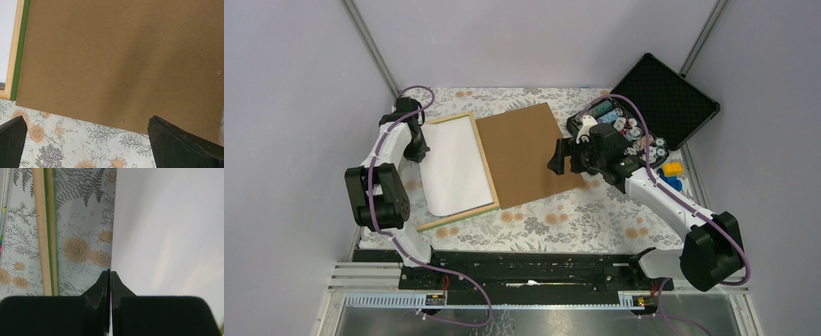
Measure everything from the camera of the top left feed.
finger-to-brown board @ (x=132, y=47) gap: 178 millimeters
